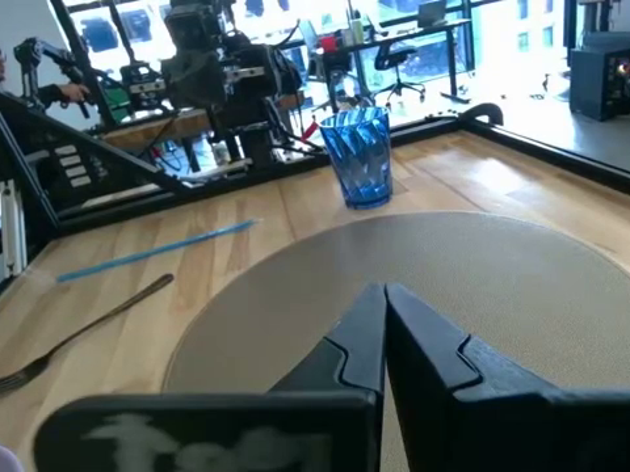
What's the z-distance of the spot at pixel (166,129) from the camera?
Roughly 165cm.
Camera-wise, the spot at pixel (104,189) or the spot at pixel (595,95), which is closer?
I'd say the spot at pixel (104,189).
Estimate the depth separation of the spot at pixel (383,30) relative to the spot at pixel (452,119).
361cm behind.
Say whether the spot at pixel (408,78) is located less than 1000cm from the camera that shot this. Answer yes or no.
yes
